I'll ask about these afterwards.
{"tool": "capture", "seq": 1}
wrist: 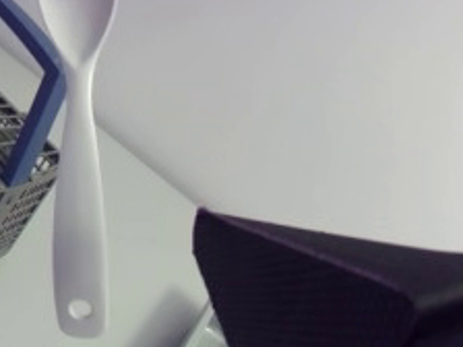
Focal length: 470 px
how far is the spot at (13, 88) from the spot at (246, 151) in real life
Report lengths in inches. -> 14.7
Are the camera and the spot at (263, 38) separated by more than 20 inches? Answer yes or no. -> Yes.
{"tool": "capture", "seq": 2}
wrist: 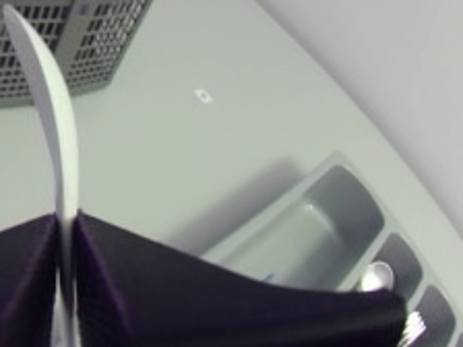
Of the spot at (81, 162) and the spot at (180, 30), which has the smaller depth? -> spot at (81, 162)
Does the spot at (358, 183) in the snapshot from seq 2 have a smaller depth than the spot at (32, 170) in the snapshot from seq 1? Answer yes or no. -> No.
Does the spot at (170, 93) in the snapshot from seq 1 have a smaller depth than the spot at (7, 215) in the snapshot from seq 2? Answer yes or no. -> No.
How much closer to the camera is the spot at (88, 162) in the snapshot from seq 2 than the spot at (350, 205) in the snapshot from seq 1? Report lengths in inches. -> 14.2
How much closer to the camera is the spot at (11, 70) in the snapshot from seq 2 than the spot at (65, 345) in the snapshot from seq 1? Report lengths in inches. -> 2.3
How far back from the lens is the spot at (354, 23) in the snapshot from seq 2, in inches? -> 25.1
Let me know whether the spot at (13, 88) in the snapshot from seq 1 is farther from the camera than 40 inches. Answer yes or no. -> No.
